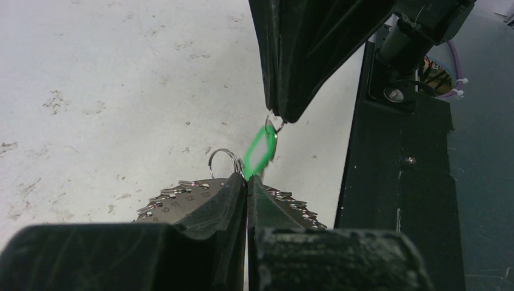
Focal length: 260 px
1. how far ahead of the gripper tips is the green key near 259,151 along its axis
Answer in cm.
1.6 centimetres.
